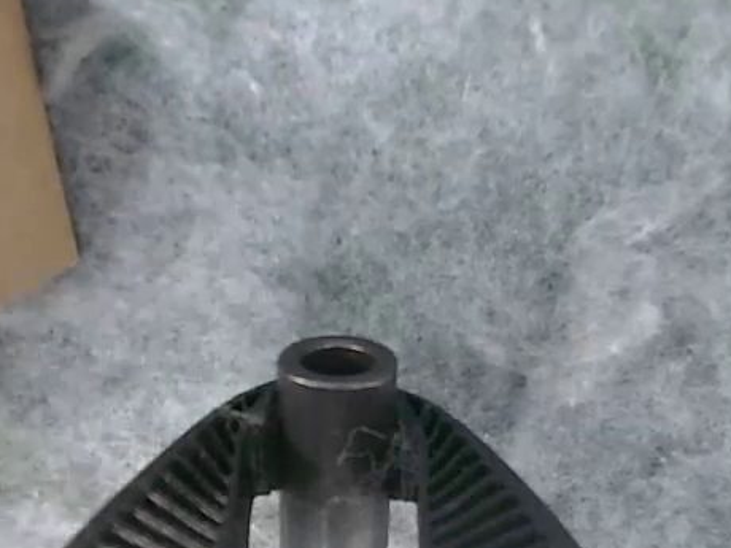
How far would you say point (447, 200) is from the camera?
126mm

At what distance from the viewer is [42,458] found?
137 millimetres

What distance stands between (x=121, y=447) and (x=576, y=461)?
8.5 centimetres

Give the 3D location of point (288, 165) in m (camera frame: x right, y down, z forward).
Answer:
(-0.014, -0.019, 0.127)

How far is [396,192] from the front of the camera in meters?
0.127

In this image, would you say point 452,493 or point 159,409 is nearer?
point 452,493

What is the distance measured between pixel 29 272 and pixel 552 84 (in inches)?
3.56

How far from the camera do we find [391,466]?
11.3cm

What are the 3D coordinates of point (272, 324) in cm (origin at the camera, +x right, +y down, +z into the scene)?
(-1.7, 0.9, 13.1)

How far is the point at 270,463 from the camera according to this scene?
113mm

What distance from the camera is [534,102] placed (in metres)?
0.123

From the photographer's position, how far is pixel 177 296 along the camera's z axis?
0.432 ft

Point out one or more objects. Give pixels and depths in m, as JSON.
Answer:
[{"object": "black sleeve", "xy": [334, 461], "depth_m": 0.108}]

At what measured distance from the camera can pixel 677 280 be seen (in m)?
0.126

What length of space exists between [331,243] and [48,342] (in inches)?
2.20

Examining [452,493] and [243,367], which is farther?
[243,367]

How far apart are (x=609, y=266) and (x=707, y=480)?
0.146 ft
